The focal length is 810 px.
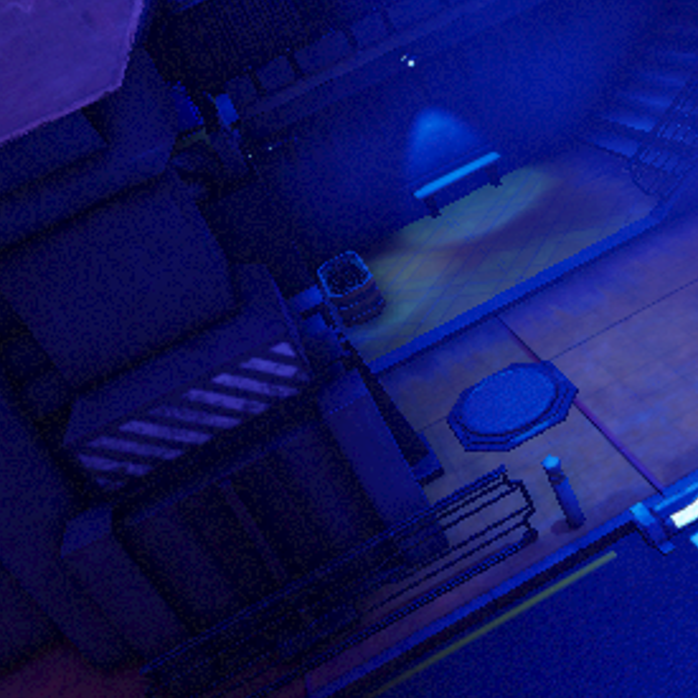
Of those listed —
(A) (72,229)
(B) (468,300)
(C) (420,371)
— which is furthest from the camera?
(B) (468,300)

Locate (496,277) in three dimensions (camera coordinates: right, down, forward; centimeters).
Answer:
(315, -154, 1668)

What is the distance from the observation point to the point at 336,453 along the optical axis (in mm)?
10384

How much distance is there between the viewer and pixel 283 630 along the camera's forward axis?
36.6 feet

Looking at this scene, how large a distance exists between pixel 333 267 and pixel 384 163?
3548 mm

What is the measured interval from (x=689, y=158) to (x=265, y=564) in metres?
12.6

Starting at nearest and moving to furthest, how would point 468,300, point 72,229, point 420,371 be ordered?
point 72,229, point 420,371, point 468,300

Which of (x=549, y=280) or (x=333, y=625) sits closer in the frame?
(x=333, y=625)

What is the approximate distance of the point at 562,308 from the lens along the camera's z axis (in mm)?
14752

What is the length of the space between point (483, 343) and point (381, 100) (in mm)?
8030

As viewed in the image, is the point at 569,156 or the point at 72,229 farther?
the point at 569,156

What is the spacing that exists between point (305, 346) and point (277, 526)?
258 cm

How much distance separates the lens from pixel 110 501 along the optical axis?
10595 mm

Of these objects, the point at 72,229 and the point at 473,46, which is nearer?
the point at 72,229

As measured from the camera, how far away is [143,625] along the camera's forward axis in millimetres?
10658

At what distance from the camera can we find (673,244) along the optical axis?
48.5ft

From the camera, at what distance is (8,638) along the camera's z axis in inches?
527

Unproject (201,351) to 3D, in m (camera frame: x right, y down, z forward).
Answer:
(-1.72, -0.02, 10.16)

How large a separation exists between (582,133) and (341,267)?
26.2ft

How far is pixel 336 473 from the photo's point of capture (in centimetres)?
1051

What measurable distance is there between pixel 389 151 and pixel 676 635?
1452 centimetres

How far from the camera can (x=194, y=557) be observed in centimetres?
1059

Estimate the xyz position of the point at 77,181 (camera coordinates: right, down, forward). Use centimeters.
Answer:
(-285, -184, 896)
